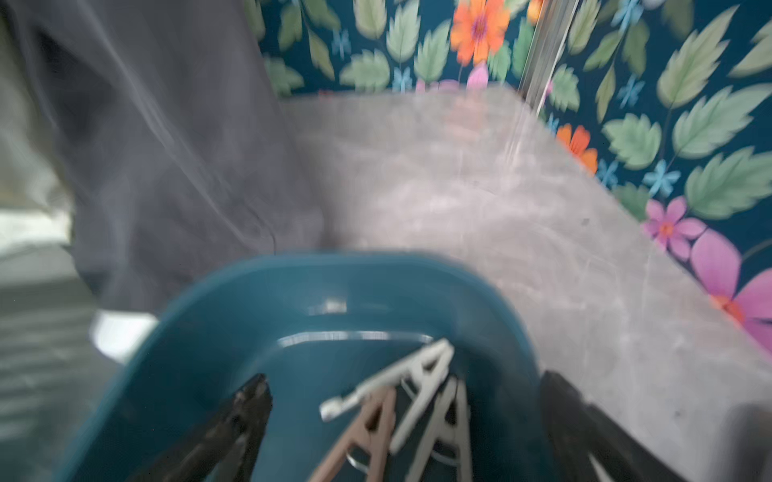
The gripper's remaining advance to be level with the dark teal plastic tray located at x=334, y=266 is 5.6 cm.
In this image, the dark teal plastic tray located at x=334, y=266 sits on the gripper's left.
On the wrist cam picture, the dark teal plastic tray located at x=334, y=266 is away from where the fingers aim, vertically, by 1.1 cm up.
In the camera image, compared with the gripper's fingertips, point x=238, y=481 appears lower.
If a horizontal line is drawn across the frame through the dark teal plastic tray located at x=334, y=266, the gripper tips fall below it.
